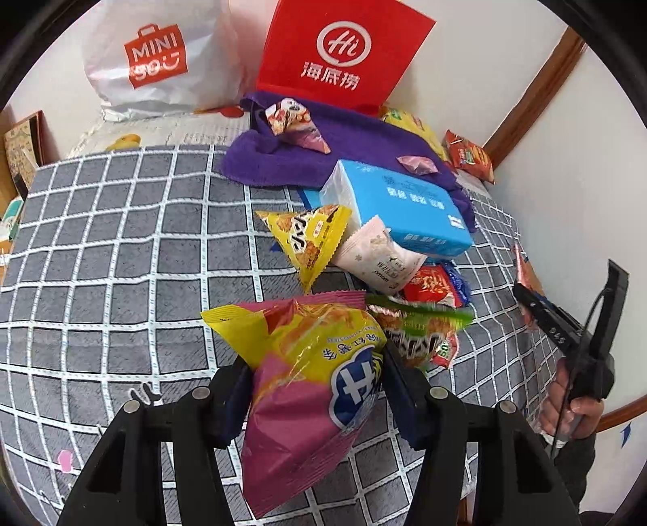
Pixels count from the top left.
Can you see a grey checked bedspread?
Yes

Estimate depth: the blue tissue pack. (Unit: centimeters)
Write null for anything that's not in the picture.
21.0 cm

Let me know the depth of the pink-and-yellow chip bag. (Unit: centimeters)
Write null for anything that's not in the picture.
7.5 cm

